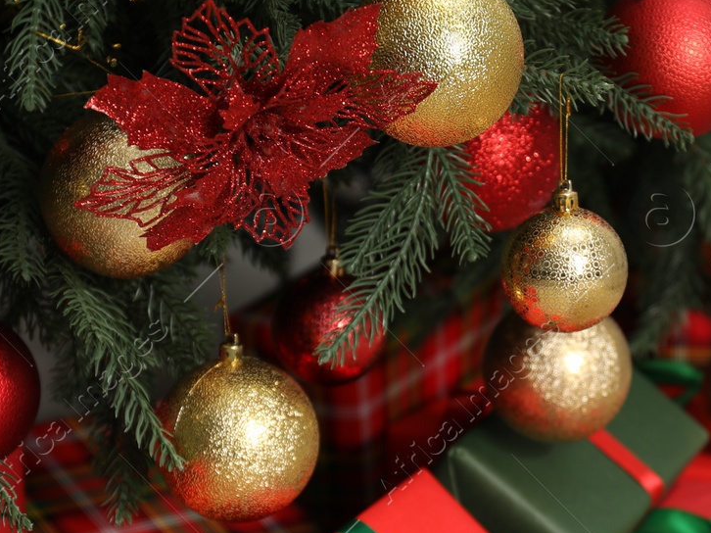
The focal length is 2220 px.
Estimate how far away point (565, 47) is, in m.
1.046
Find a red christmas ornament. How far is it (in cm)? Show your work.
Pixel: (246, 125)
Edges: (79, 201), (415, 72)
Size in pixels = √((415 − 79)² + (201 − 72)²) = 360 px
Real size ≈ 15.1 cm
Depth = focal length × real size / size in pixels = 2220 × 15.1 / 360 = 93.1 cm
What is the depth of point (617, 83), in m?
1.062
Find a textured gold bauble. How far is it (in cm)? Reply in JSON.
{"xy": [448, 49], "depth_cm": 92.3}
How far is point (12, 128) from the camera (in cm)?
104.3
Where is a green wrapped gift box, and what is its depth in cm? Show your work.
Pixel: (573, 480)
Edges: (466, 508), (705, 443)
Size in pixels = √((705 − 466)² + (508 − 443)²) = 248 px
Real size ≈ 13.5 cm
Depth = focal length × real size / size in pixels = 2220 × 13.5 / 248 = 120.8 cm
